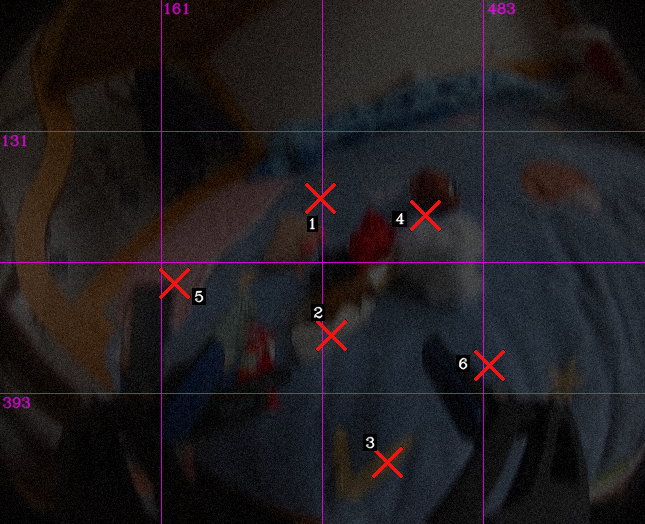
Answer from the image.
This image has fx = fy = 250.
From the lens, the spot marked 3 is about 129 millimeters away.
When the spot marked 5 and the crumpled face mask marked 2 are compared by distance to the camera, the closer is the crumpled face mask marked 2.
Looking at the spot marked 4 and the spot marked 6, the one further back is the spot marked 4.
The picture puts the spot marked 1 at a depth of 633 millimeters.
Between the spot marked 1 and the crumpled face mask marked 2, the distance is 485 millimeters.
